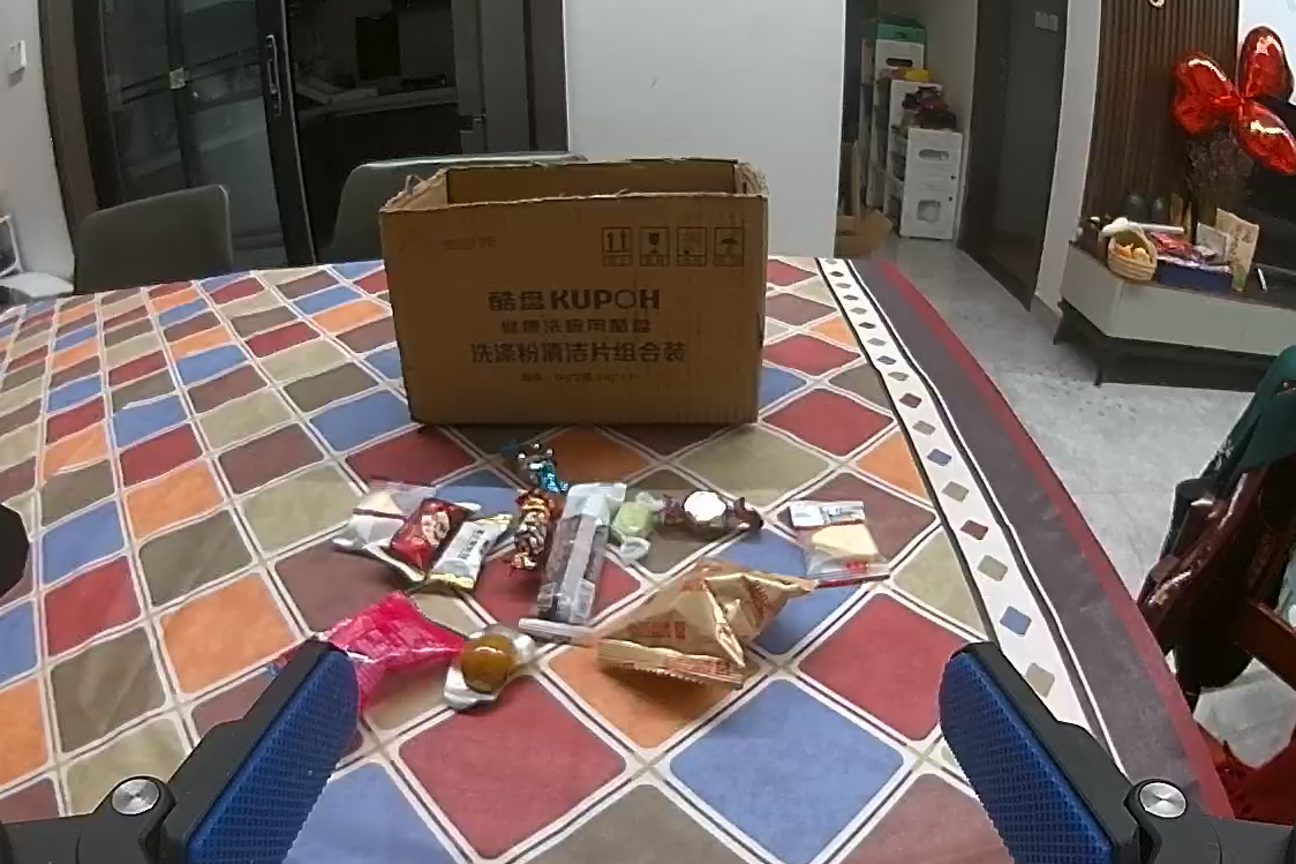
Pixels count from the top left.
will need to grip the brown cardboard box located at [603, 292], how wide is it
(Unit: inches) 8.9 inches
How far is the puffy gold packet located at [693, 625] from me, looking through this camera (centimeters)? 27.1 centimeters
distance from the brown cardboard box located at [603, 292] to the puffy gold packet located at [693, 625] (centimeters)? 21.3 centimeters
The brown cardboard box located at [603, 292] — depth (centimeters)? 40.8 centimeters
